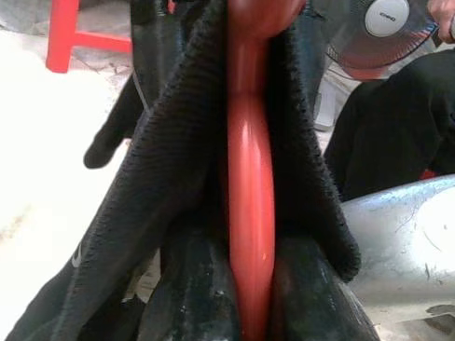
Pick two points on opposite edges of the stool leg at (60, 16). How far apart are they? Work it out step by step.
Real size ~ 6.1 cm
Edge pixels: (50, 16), (76, 18)
Size in pixels = sqrt((76 - 50)**2 + (18 - 16)**2) = 26 px
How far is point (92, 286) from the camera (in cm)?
8.2
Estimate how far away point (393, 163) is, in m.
0.63
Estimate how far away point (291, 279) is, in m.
0.06
